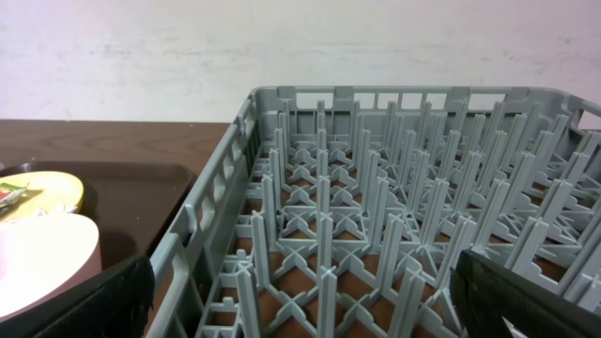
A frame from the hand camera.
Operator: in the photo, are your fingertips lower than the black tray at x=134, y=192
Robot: yes
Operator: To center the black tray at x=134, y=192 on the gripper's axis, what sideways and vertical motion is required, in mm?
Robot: 223 millimetres to the left, 130 millimetres down
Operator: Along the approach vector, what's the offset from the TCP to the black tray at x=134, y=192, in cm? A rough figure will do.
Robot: 29 centimetres
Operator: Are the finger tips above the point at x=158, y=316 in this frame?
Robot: yes
